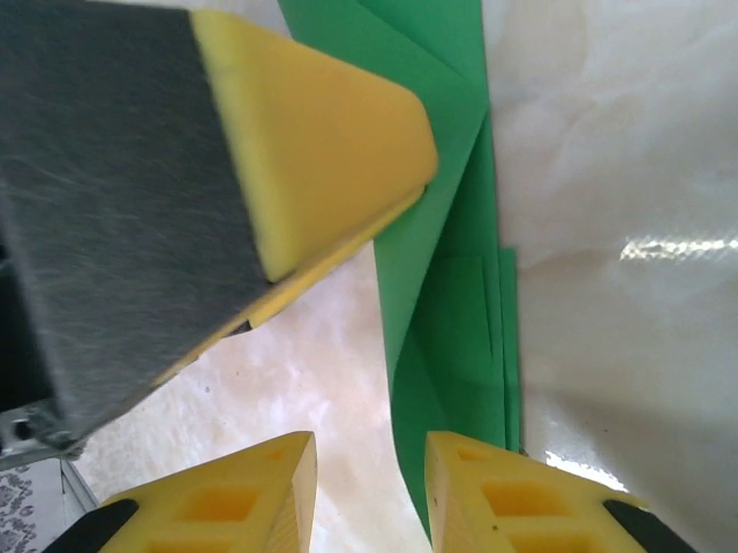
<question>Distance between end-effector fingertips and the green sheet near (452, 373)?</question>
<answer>3.6 cm</answer>
